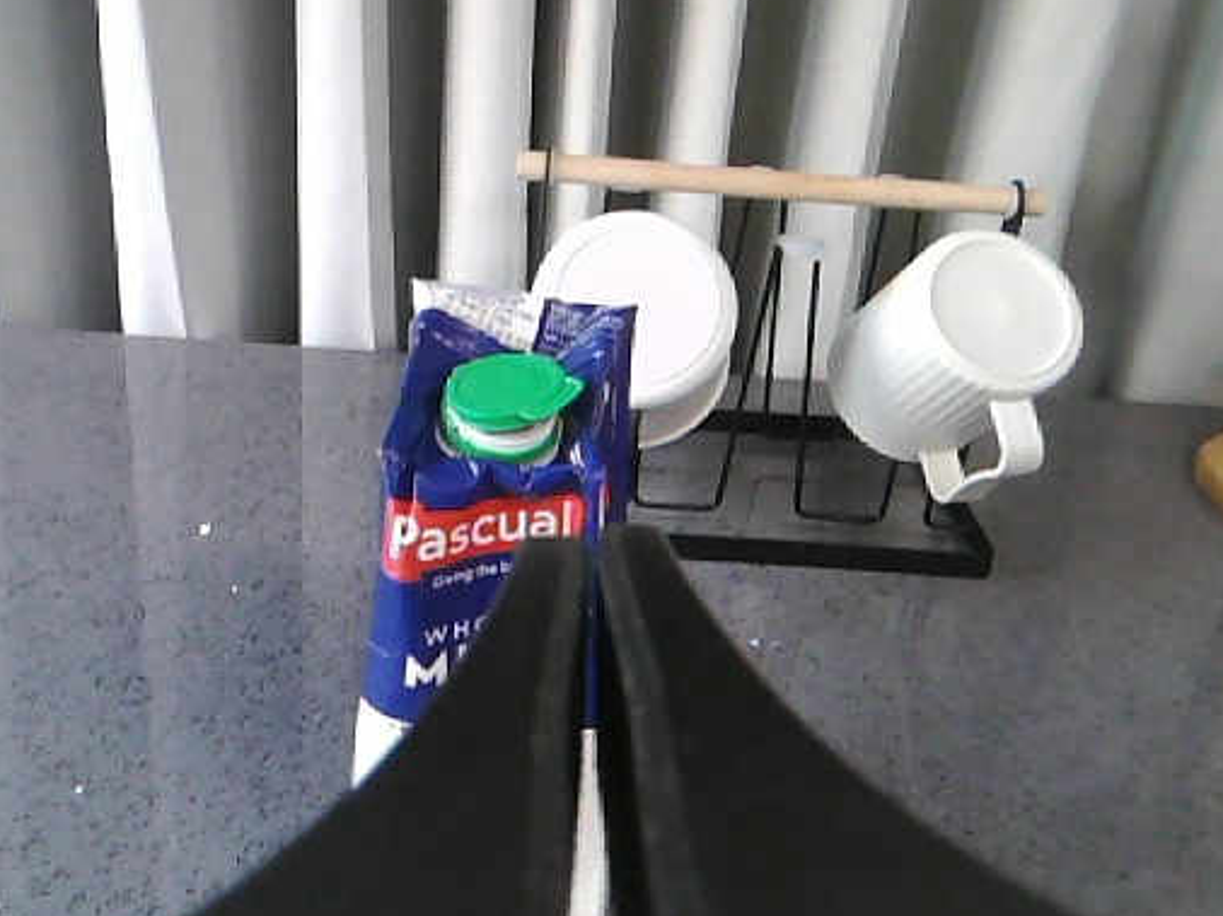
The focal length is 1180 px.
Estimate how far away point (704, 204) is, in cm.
68.4
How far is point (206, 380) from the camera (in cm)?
67.9
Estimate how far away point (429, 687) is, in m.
0.293
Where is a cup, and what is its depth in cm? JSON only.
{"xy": [941, 361], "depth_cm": 48.2}
